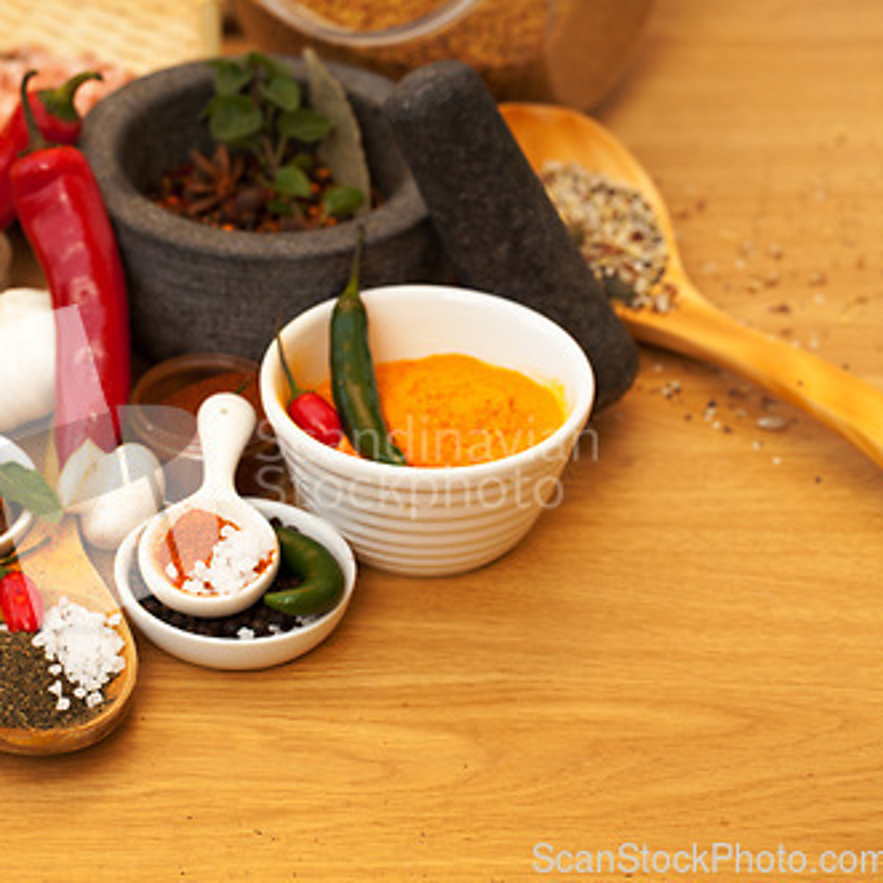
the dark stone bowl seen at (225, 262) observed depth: 0.693 m
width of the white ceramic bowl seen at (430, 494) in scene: 0.095 m
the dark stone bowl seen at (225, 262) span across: 0.112 m
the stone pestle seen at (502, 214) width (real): 0.039 m
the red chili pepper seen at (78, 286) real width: 0.024 m
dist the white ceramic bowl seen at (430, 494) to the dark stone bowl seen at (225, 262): 0.110 m
